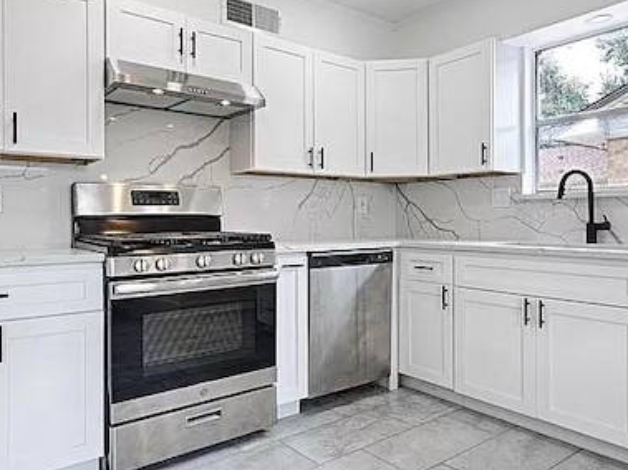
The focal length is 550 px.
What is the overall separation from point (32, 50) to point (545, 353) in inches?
107

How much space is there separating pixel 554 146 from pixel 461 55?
2.68 ft

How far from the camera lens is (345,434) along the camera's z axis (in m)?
2.73

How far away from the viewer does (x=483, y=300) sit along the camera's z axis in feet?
9.48

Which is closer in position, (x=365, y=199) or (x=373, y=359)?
(x=373, y=359)

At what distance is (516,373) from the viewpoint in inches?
107

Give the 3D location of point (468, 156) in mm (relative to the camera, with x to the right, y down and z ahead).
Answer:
(960, -488, 3356)

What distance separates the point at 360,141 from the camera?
11.9 feet

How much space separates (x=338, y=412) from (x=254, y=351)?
0.67 metres

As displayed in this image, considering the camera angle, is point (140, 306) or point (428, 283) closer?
point (140, 306)

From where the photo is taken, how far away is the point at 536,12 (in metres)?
3.20

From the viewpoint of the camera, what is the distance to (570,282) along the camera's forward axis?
2489mm

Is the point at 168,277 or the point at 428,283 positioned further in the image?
the point at 428,283

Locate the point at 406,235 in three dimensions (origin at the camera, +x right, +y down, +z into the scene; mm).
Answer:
(719, 6, 4178)

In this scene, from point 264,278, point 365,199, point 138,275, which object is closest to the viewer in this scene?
point 138,275

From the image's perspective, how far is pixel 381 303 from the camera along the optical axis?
3328 mm

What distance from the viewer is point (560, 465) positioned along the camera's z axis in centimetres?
235

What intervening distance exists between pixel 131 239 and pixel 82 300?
1.15ft

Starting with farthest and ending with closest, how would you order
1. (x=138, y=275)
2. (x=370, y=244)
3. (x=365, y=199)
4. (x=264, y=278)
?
(x=365, y=199) > (x=370, y=244) > (x=264, y=278) > (x=138, y=275)

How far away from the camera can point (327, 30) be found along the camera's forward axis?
380cm

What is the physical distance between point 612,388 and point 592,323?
0.28 m

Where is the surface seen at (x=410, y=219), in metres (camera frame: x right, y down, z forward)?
(0.74, -0.12, 4.15)

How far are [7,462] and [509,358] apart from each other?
225 centimetres
